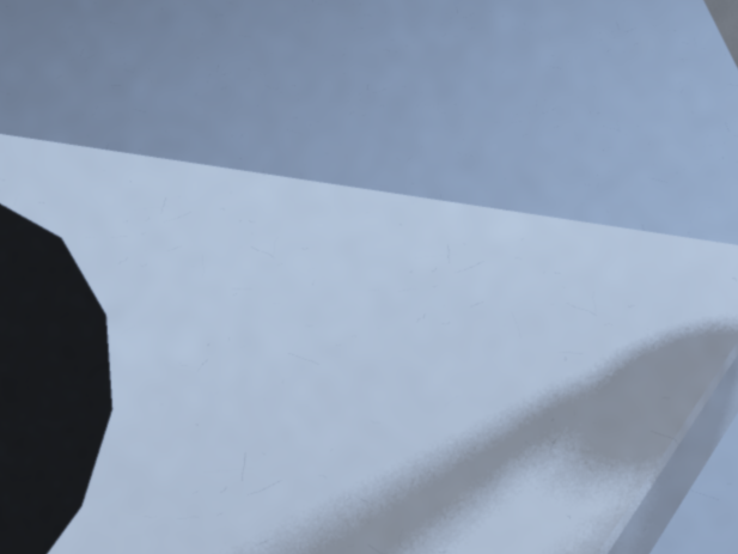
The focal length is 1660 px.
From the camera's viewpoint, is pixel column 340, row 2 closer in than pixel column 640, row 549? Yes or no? no
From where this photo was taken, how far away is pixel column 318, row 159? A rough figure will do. 2.3 m
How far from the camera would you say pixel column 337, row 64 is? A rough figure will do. 2.6 m
